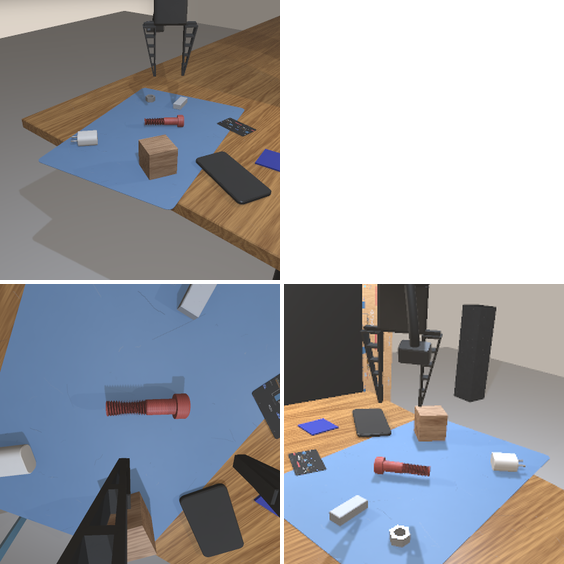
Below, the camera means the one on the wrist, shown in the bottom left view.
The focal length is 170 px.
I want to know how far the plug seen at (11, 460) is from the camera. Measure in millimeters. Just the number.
217
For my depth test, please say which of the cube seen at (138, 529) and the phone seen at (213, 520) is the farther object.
phone
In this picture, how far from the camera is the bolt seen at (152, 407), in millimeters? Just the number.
206
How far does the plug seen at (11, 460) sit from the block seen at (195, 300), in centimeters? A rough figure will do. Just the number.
29
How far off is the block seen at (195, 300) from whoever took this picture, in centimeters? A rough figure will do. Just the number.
18
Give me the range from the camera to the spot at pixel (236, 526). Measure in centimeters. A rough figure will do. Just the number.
31
